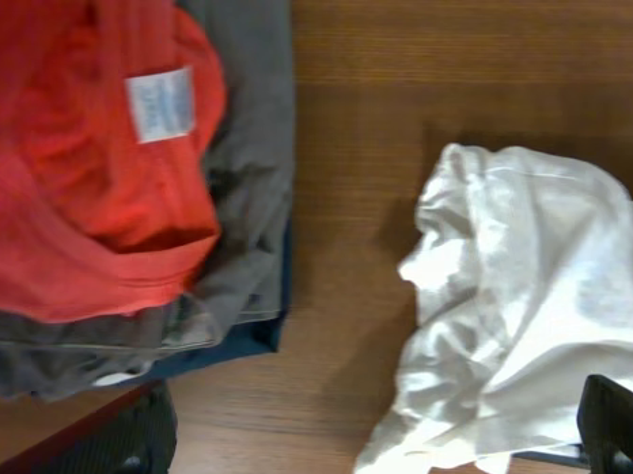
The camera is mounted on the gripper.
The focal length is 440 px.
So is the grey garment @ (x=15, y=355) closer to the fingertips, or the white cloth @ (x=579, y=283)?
The white cloth sits closer.
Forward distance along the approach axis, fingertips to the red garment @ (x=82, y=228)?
14.3 cm ahead.
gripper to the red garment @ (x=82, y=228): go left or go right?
Should be left.
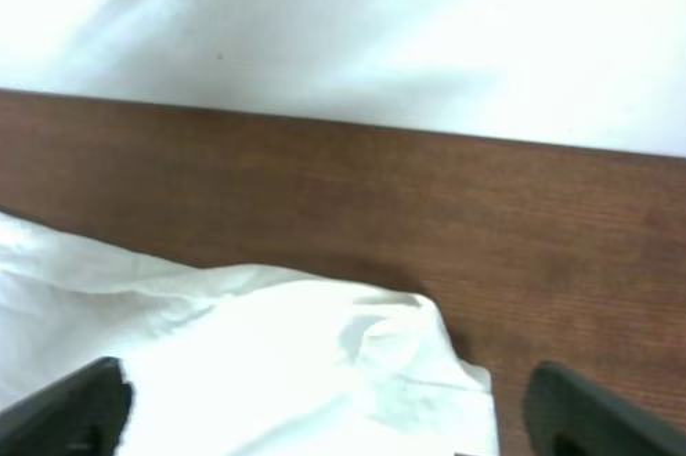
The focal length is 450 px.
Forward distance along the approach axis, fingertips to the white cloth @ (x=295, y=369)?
9.9 cm ahead.
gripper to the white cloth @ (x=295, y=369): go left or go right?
Should be left.
